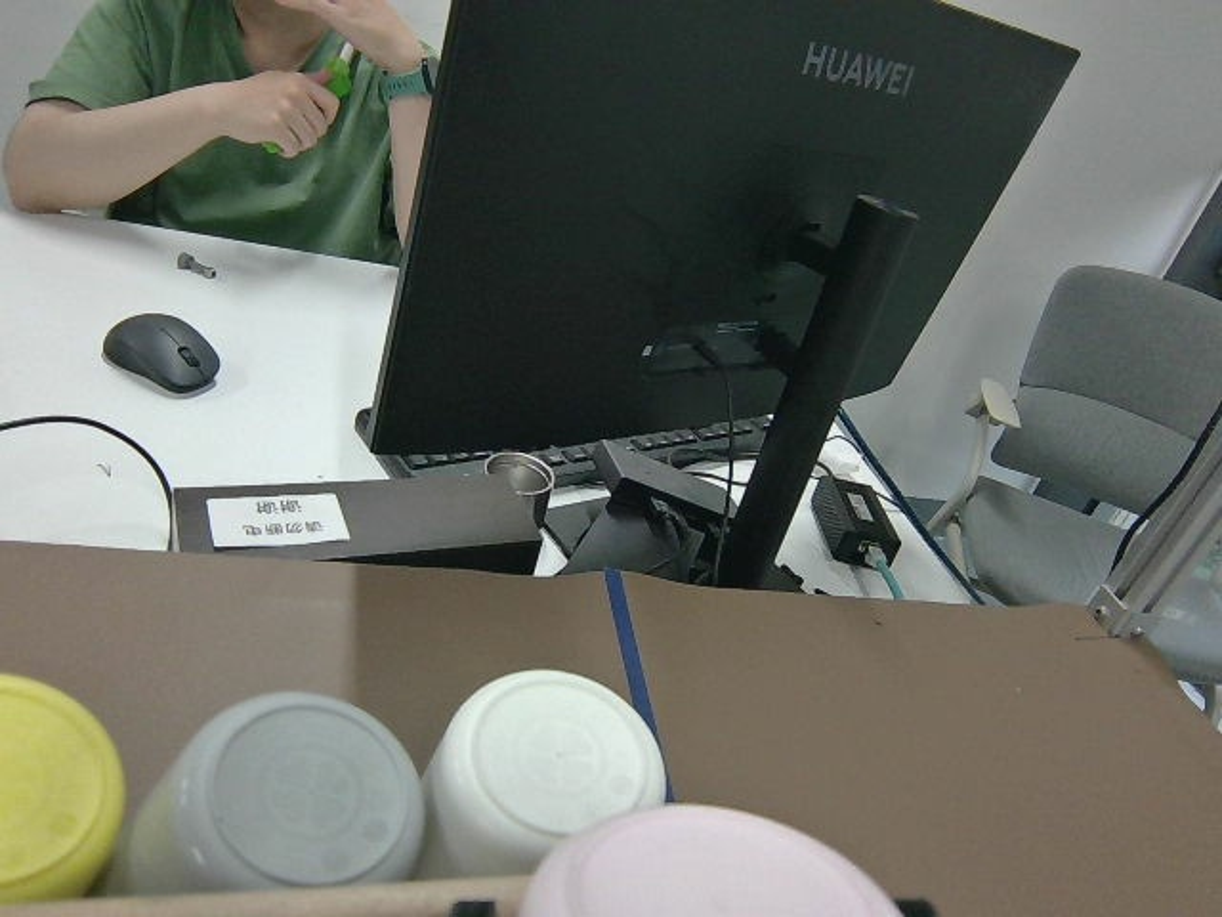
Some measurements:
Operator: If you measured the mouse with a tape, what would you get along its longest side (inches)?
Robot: 3.8
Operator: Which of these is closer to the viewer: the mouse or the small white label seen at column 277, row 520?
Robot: small white label
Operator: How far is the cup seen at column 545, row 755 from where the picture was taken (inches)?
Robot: 8.6
